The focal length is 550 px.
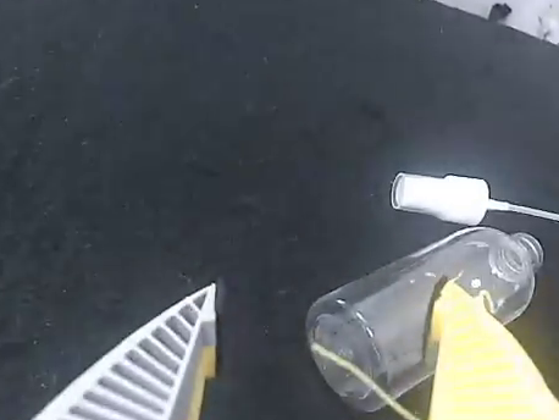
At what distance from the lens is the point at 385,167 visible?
0.28m

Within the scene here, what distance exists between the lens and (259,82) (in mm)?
292

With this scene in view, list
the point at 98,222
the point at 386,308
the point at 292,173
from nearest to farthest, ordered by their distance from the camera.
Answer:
the point at 386,308 → the point at 98,222 → the point at 292,173

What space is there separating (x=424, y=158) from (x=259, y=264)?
4.71 inches

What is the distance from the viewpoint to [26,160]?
0.22 meters

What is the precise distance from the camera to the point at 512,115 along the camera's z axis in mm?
341

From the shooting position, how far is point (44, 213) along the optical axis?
212 mm

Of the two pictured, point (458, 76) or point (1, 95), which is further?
point (458, 76)

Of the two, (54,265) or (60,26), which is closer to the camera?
(54,265)

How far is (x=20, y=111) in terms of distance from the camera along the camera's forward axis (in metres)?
0.24

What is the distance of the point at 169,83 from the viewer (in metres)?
0.27

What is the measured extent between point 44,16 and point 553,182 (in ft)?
0.93

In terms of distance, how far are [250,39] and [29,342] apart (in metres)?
0.20

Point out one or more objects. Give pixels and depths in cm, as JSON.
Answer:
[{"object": "uncapped bottle", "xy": [378, 321], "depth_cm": 17.6}]

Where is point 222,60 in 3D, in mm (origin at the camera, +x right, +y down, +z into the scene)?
(-30, -79, 294)

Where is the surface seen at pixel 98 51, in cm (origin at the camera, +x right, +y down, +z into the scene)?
(-8.8, -7.7, 27.1)

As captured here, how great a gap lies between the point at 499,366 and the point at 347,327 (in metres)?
0.08

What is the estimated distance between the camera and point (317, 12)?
34.7cm
